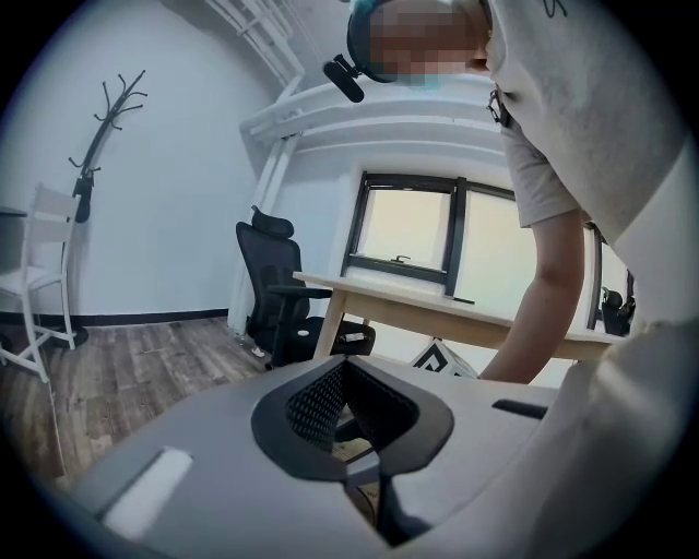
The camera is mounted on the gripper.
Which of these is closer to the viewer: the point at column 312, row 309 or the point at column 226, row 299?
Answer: The point at column 312, row 309.
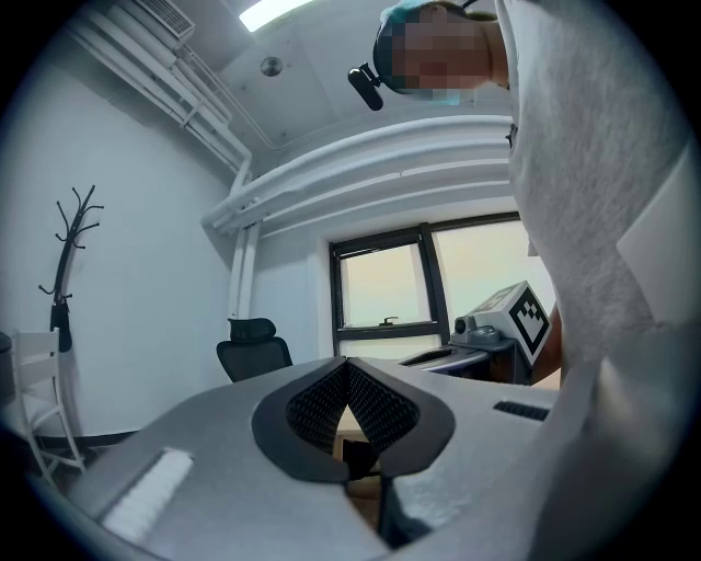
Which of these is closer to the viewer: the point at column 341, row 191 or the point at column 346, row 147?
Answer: The point at column 346, row 147.
